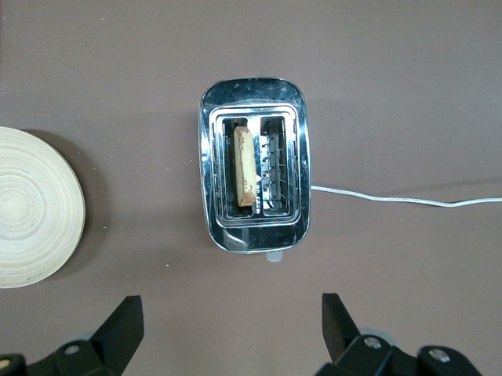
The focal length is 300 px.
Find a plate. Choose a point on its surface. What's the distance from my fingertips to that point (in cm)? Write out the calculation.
Where the fingertips would meet: pixel (232, 299), depth ~ 16.4 cm
Plate: pixel (42, 207), depth ~ 58.3 cm
Ahead = object depth - fingertip depth = 58.3 - 16.4 = 41.9 cm
Right of the fingertips ~ -39.6 cm
Down from the fingertips ~ -2.5 cm
Total distance = sqrt(ahead**2 + right**2 + down**2) = sqrt(41.9**2 + (-39.6)**2 + (-2.5)**2) = 57.7 cm
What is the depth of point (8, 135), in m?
0.556
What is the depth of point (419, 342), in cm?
65.8
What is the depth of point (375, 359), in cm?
9.6
